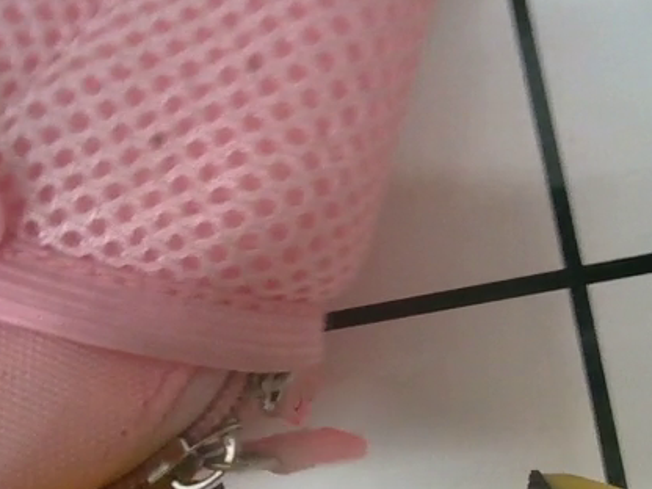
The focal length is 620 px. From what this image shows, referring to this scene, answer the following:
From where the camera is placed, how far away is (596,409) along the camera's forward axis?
0.119m

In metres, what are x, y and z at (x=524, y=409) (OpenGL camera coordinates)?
(0.040, -0.033, -0.121)

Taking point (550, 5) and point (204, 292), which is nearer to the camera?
point (204, 292)

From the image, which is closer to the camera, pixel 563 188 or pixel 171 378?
pixel 171 378

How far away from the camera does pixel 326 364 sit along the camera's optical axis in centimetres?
13.3

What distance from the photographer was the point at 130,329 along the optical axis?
7.5cm

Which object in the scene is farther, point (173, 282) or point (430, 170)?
point (430, 170)

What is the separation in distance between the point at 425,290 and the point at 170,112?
0.227 feet

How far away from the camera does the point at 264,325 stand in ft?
0.276

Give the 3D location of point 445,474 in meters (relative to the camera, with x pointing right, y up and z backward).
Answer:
(0.025, -0.048, -0.124)

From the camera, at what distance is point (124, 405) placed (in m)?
0.076

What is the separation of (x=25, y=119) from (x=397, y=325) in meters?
0.081

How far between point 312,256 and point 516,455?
0.067 meters

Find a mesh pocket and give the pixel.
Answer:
(174, 119)

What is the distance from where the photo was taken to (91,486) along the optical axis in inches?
3.04

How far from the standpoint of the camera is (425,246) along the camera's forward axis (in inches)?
5.11

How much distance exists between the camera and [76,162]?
0.076 metres
